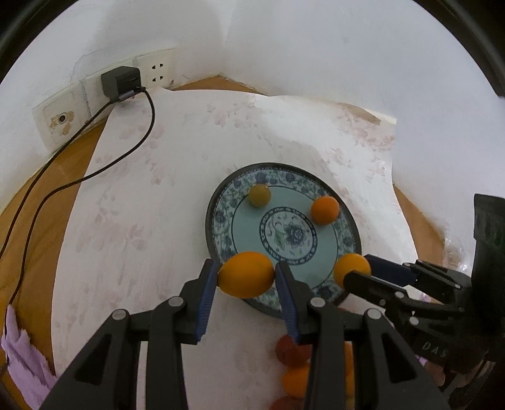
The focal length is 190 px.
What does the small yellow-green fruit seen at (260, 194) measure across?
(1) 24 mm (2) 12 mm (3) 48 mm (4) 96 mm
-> (1) 24 mm
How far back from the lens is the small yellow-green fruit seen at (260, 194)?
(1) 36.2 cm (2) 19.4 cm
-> (2) 19.4 cm
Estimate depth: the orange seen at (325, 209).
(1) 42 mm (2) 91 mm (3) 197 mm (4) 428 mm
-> (3) 197 mm
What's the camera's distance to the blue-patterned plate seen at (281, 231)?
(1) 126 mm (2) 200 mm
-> (2) 200 mm
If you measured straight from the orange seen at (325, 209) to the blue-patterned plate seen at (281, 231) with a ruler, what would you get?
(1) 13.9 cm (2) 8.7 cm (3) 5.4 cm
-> (3) 5.4 cm
